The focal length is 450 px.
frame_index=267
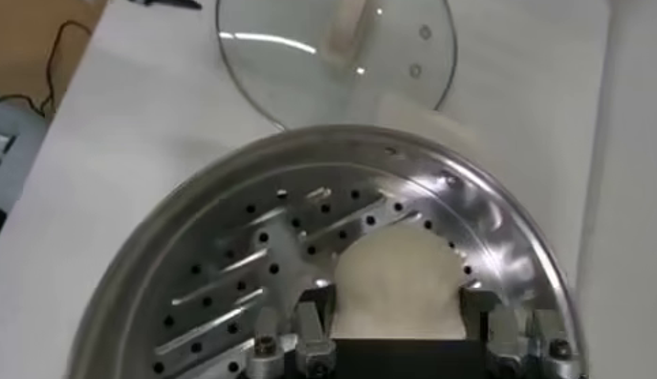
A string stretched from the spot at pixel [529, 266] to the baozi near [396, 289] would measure 11.0 cm.
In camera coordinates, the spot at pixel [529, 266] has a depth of 27.7 cm.
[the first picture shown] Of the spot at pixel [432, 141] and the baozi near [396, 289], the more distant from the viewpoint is the spot at pixel [432, 141].
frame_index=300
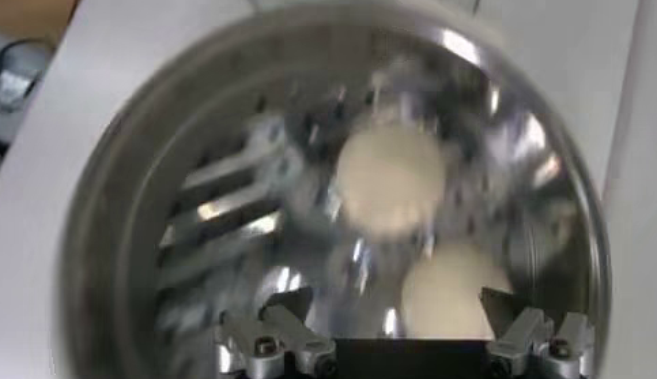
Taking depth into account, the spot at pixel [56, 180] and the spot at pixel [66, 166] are 1.5 cm apart.
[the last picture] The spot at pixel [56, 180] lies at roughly 43.5 cm from the camera.
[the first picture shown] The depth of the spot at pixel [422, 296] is 22.2 cm.
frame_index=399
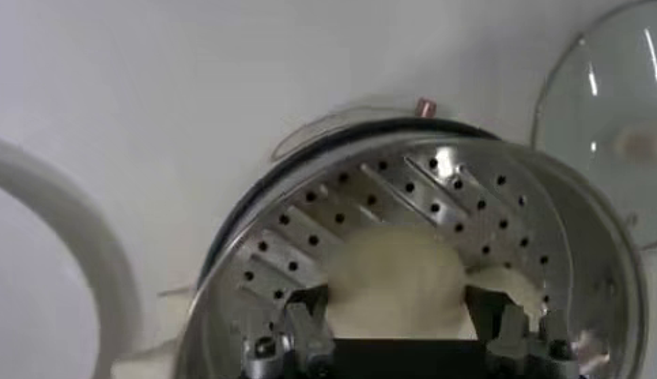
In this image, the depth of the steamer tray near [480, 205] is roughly 28.2 cm.
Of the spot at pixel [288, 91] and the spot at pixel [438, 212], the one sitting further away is the spot at pixel [288, 91].
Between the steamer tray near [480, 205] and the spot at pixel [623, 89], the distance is 30.4 cm.
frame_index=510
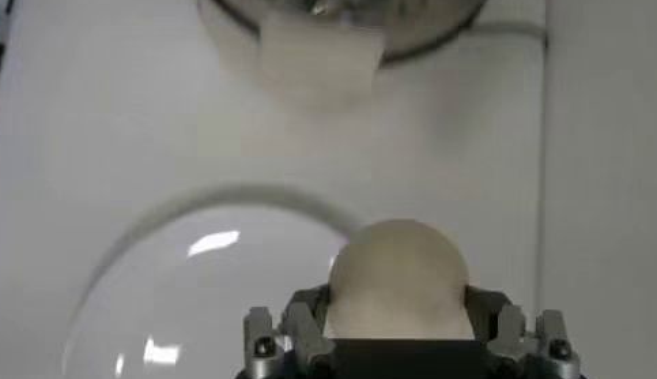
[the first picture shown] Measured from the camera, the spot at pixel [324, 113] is 49.9 cm away.
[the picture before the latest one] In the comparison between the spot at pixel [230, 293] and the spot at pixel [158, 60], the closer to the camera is the spot at pixel [230, 293].
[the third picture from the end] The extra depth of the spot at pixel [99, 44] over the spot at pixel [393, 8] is 19.8 cm.
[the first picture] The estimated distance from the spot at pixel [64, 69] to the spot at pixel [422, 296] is 120.9 cm.
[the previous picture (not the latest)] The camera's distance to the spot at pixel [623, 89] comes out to 45.2 cm.
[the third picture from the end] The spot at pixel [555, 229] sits 27.5 cm from the camera.
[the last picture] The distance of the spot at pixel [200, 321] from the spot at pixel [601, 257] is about 40.0 cm.
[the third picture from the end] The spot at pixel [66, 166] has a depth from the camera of 43.8 cm.
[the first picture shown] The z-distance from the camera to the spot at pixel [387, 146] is 28.0 cm.
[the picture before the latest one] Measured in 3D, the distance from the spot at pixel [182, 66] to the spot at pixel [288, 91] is 9.4 cm.
